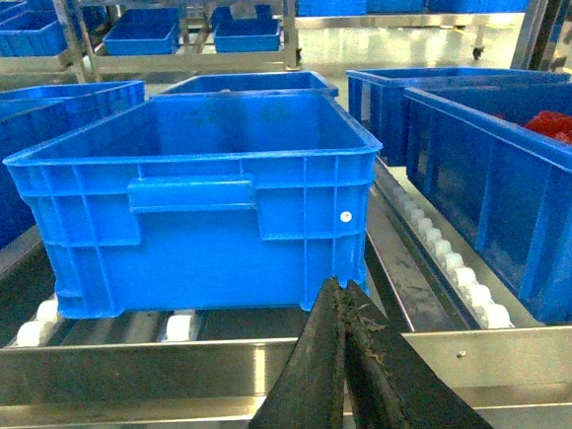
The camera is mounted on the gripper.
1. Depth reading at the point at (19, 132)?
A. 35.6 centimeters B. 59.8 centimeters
B.
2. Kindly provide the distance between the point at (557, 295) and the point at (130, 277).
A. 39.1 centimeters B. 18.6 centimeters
A.
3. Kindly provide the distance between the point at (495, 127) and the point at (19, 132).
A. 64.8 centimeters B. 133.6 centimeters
A.
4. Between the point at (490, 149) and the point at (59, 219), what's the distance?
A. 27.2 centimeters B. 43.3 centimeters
B.
